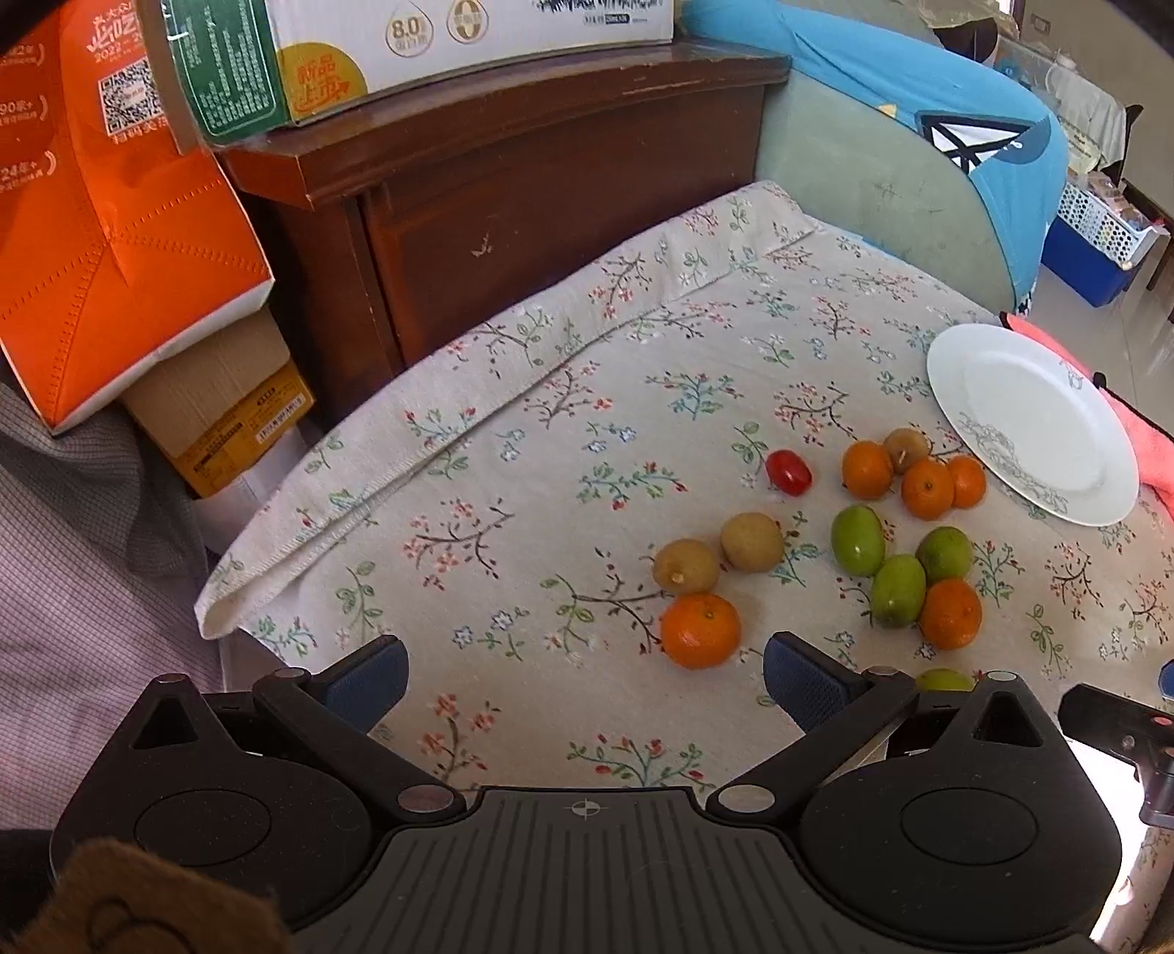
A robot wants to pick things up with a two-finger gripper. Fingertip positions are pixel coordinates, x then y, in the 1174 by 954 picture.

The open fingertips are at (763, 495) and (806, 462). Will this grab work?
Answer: Yes

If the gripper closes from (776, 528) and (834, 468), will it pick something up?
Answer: No

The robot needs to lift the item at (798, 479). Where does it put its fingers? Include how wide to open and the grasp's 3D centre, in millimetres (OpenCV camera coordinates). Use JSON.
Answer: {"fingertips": [[753, 507], [812, 450]], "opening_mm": 59, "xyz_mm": [107, -16, 286]}

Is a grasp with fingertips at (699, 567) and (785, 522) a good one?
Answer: No

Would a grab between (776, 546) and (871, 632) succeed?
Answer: No

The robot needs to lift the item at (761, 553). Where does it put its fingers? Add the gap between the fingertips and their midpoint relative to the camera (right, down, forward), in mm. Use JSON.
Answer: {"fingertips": [[699, 528], [800, 572]], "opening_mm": 54, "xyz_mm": [78, 21, 258]}

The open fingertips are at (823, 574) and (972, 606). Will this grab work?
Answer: Yes

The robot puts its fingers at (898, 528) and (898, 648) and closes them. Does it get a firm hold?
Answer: Yes

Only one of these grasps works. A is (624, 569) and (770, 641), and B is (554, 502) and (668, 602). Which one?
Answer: A

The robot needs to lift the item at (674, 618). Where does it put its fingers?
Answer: [[618, 632], [754, 592]]

